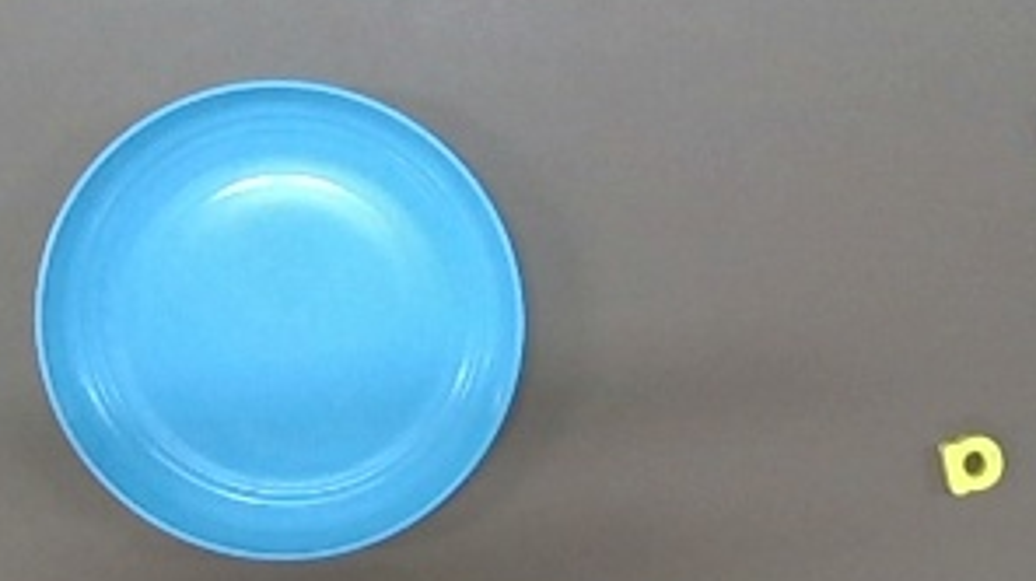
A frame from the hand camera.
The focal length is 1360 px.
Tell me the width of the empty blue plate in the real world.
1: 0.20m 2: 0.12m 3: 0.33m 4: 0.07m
1: 0.20m

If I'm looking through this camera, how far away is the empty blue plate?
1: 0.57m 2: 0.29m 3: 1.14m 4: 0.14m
1: 0.57m

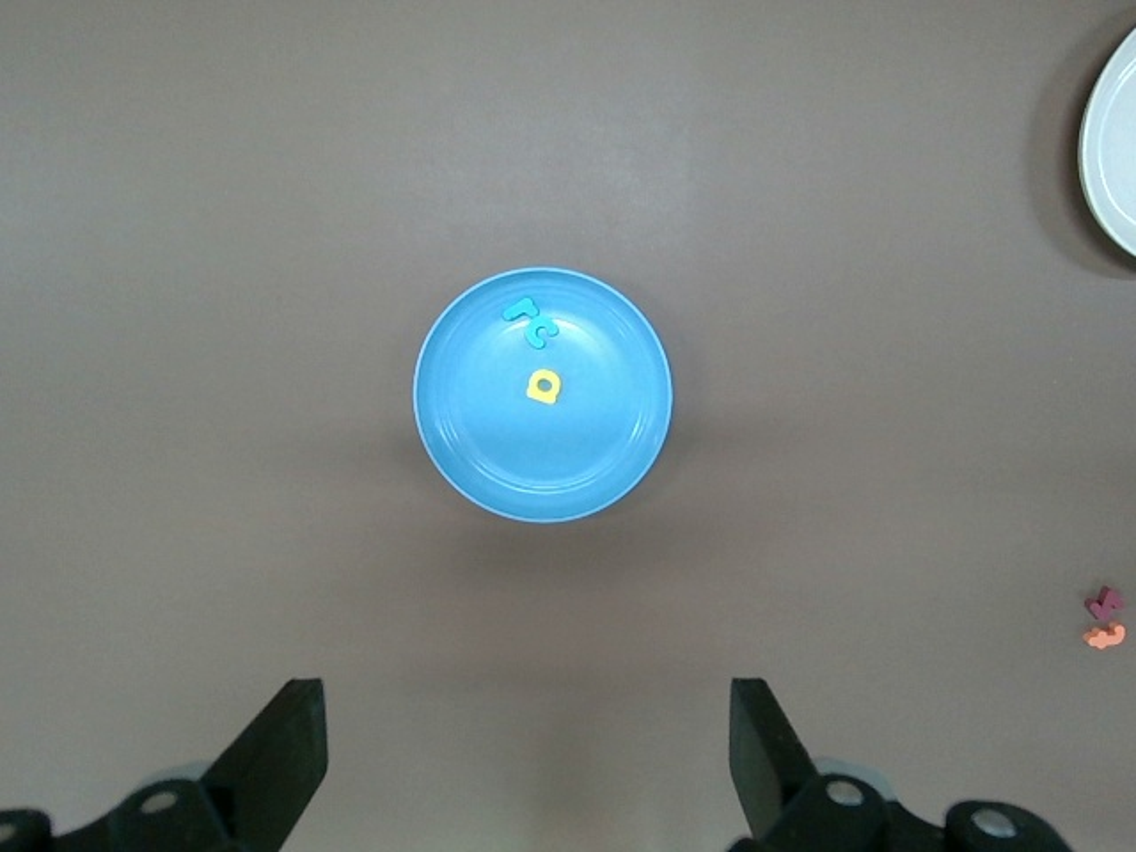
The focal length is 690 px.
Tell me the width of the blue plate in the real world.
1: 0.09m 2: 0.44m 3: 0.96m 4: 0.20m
4: 0.20m

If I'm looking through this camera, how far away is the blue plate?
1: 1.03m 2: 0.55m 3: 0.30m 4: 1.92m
2: 0.55m

